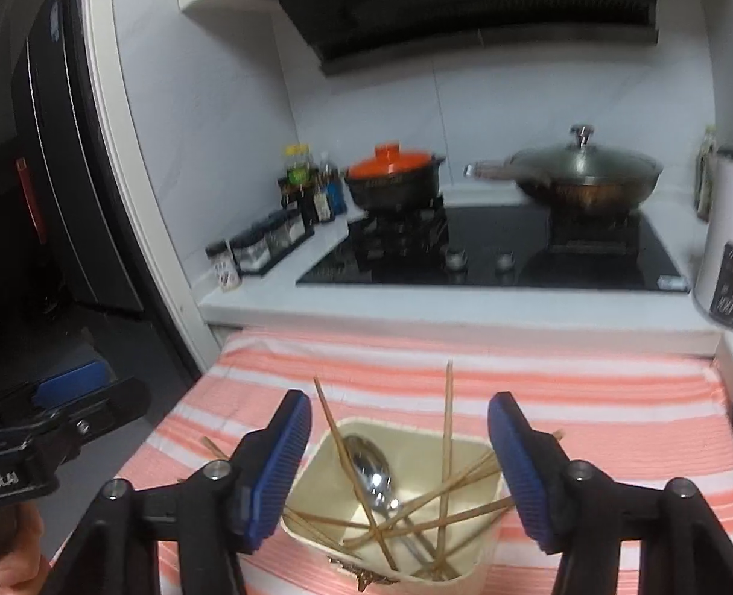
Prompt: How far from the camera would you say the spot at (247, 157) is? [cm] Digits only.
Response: 93.8

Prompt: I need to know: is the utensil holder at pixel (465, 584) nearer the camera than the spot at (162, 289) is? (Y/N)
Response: Y

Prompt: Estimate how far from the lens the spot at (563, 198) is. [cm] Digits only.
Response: 55.4

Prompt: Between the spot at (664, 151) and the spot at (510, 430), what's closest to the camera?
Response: spot at (510, 430)

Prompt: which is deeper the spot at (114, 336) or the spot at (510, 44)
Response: spot at (114, 336)

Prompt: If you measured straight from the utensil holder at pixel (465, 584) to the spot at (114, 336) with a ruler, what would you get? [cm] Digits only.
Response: 137.5

